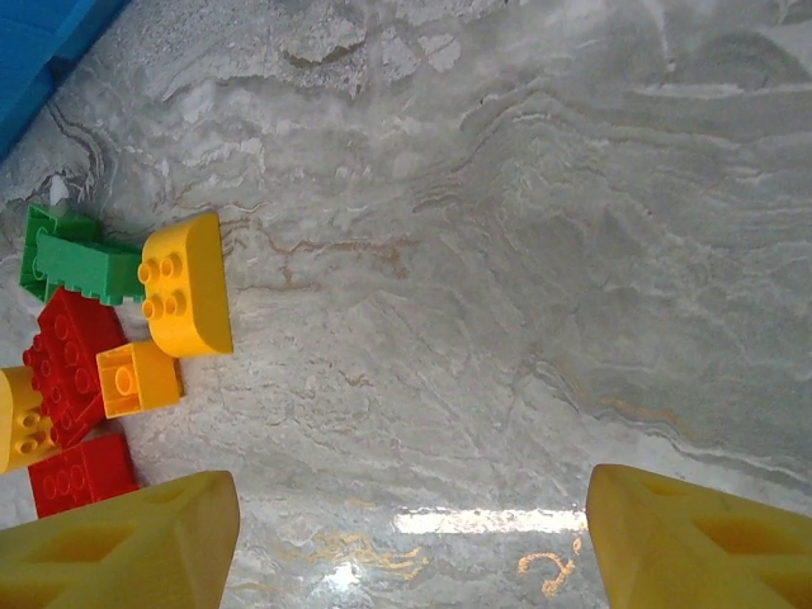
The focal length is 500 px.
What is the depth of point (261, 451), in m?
0.215
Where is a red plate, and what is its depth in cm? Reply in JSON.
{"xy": [64, 349], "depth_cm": 26.2}
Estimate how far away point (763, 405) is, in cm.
12.4
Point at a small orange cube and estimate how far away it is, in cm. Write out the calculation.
Pixel: (137, 376)
Endpoints: (102, 384), (179, 368)
Size in the image = sqrt((179 - 102)^2 + (384 - 368)^2) = 79 px
True size ≈ 3.8 cm
Depth = focal length * true size / size in the image = 500 * 3.8 / 79 = 24.1 cm
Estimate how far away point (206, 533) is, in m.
0.081
